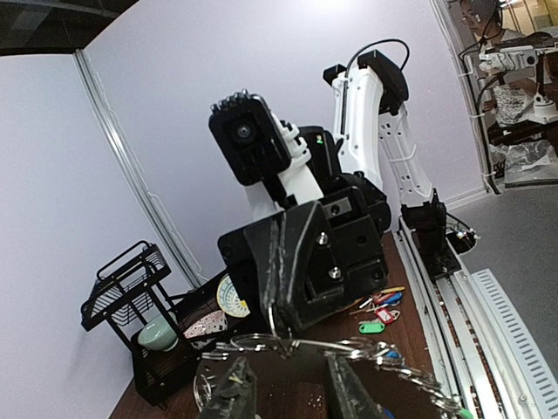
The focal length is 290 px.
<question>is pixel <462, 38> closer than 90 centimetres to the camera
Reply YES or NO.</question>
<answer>YES</answer>
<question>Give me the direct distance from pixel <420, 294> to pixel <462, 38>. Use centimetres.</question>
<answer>62.5 centimetres</answer>
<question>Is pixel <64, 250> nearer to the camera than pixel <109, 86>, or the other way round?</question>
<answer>Pixel <64, 250></answer>
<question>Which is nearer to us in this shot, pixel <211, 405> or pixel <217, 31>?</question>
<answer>Pixel <211, 405></answer>
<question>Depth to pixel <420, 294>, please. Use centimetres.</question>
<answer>51.2 centimetres</answer>
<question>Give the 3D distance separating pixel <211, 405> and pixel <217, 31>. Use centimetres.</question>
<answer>84.2 centimetres</answer>
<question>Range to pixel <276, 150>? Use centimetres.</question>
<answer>16.6 centimetres</answer>
